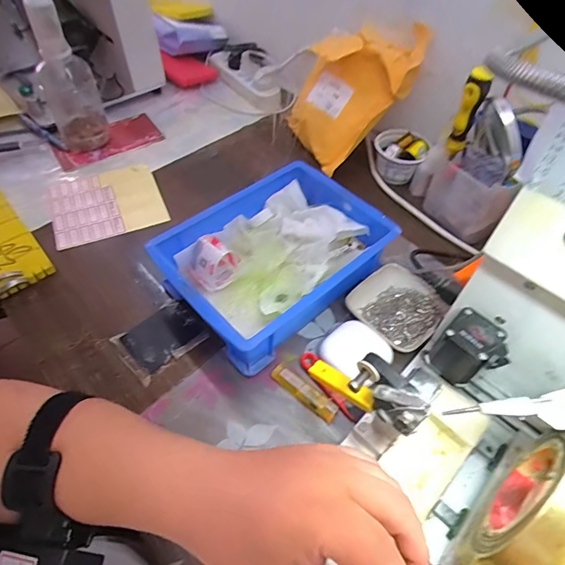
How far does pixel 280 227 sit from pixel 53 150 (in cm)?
46.7

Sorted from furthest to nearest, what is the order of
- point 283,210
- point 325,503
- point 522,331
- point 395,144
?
point 395,144, point 283,210, point 522,331, point 325,503

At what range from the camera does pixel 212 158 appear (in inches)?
27.16

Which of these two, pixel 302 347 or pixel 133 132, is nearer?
pixel 302 347

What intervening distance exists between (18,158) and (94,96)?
0.555 ft

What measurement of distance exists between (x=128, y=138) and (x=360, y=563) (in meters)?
0.705

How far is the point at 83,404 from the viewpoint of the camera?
0.919 feet

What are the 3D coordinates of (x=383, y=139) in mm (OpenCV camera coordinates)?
(156, -220, 615)

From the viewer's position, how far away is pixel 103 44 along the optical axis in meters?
0.723

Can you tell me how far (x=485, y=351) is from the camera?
33.1 centimetres

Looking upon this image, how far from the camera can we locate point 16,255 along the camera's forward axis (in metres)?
0.523

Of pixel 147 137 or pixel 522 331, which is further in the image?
pixel 147 137

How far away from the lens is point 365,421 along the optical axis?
1.227 ft

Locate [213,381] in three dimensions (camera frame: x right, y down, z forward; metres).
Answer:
(-0.074, 0.106, 0.426)

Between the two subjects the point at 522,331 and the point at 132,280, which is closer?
the point at 522,331

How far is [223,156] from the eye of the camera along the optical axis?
2.313 feet

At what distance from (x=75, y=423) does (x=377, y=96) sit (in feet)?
1.835

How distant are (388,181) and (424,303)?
0.242 meters

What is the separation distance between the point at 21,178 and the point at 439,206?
0.672 meters

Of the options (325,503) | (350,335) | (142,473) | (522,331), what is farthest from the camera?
(350,335)

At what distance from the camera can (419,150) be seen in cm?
58.5

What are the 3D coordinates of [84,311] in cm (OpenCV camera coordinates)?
(-25.7, 3.8, 51.8)

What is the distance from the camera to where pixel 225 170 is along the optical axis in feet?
2.379
